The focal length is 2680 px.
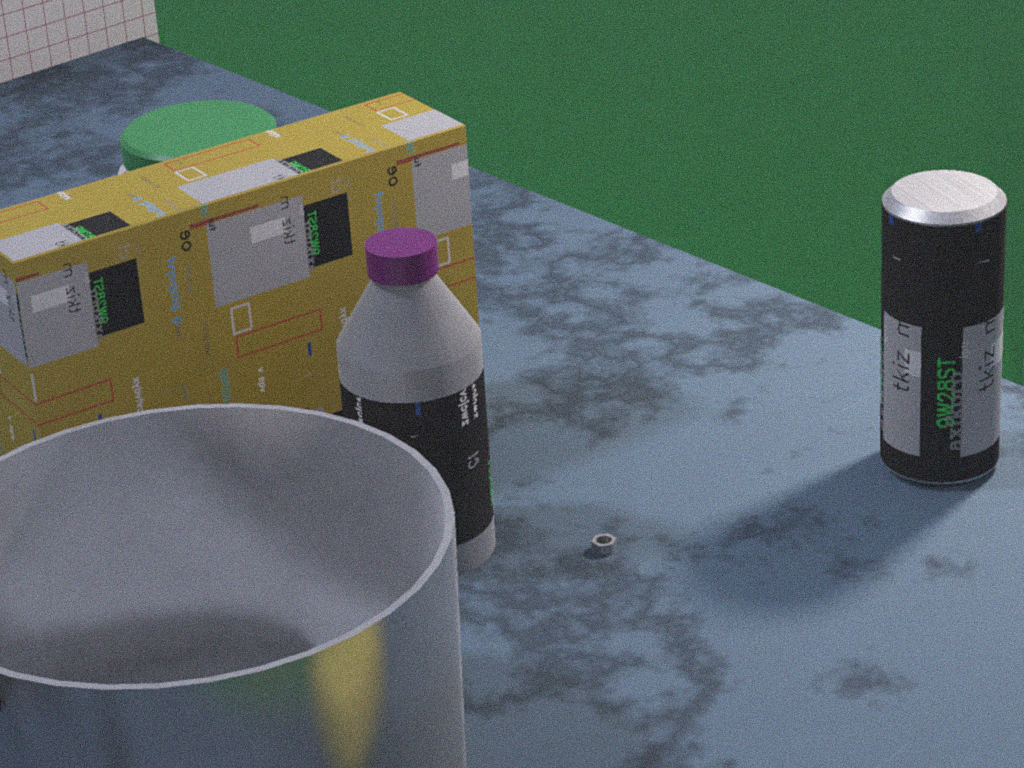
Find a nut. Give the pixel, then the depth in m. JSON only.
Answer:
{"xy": [604, 544], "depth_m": 1.156}

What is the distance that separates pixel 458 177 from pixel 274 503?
207 mm

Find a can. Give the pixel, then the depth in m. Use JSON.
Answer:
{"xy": [941, 327], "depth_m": 1.153}

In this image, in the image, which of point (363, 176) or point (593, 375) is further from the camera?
point (593, 375)

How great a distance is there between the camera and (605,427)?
1261 millimetres

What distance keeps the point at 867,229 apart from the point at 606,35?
2.439 feet

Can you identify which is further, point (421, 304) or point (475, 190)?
point (475, 190)

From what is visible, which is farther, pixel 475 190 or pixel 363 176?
pixel 475 190

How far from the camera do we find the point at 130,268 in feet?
3.680

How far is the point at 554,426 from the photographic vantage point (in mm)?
1265

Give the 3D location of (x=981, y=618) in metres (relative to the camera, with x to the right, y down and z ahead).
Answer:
(0.192, 0.096, 1.097)

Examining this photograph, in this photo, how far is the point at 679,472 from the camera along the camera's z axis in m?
1.219

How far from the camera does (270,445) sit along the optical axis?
3.465 ft

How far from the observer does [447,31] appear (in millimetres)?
3747

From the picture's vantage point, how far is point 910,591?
1119 mm

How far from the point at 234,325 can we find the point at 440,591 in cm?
25.9

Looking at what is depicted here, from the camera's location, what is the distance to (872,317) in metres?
2.875

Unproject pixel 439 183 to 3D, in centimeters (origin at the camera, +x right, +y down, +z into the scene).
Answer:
(-3.2, -9.0, 119.8)

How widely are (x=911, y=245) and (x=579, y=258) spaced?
0.320 metres
